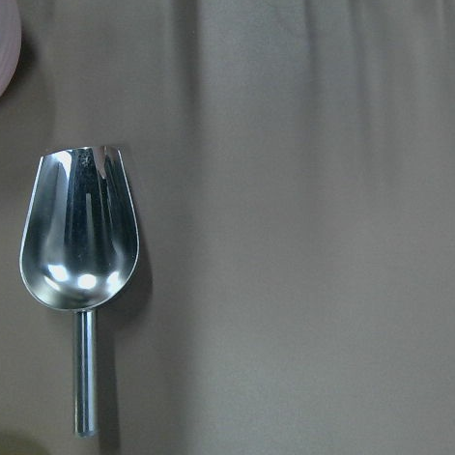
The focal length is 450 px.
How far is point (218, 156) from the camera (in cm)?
40.5
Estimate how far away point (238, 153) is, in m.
0.405
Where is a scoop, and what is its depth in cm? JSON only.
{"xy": [80, 244], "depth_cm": 37.7}
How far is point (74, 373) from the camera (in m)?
0.347
